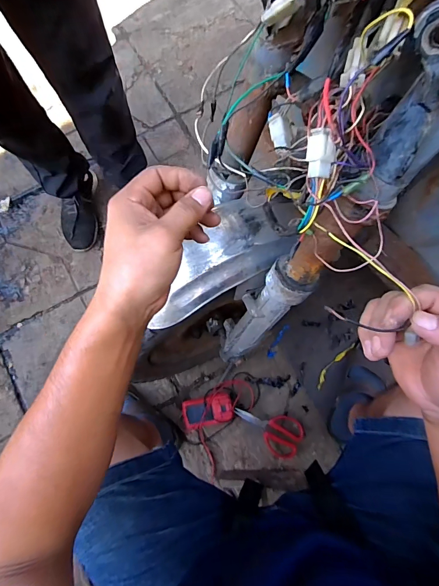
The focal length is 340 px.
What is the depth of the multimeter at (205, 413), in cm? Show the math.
Opposite edges: (182, 416), (234, 404)
Physical span: about 14.7 cm
Apparent span = sqrt((234 - 182)^2 + (416 - 404)^2) = 53 px
Distance = focal length * physical span / apparent span = 340 * 14.7 / 53 = 94.3 cm
